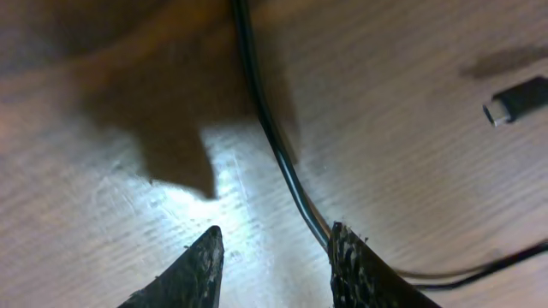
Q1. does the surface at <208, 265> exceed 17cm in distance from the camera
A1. no

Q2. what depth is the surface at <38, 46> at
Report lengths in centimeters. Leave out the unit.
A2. 7.3

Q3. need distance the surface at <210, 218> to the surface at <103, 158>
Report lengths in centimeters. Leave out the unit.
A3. 4.5

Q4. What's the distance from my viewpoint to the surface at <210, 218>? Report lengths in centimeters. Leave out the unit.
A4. 11.2

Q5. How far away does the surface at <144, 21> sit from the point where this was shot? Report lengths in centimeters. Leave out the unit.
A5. 7.6

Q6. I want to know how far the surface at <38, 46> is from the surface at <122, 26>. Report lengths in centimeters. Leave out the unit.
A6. 2.2

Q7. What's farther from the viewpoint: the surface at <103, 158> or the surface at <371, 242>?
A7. surface at <371, 242>

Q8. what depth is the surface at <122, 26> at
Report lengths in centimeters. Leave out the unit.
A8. 7.5

